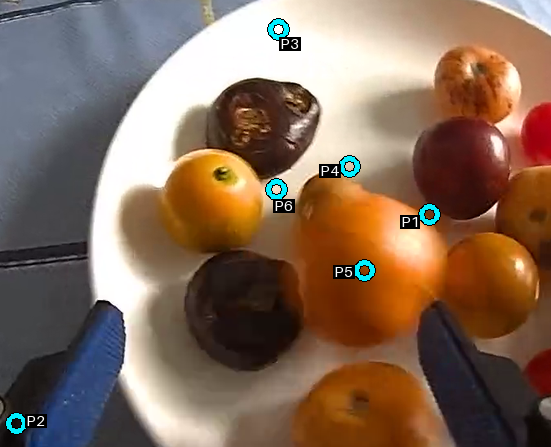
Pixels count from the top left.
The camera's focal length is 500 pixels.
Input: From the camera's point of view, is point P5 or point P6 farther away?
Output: Between point P5 and point P6, the one that lies farther from the camera is point P6.
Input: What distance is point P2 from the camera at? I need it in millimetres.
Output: The z-distance from the camera to point P2 is 71 mm.
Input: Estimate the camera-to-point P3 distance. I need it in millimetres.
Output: Measured from the camera, point P3 is 218 mm away.
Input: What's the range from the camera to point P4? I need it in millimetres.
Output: Point P4 has a depth from the camera of 210 mm.
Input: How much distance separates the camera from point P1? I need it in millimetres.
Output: Point P1 sits 202 mm from the camera.
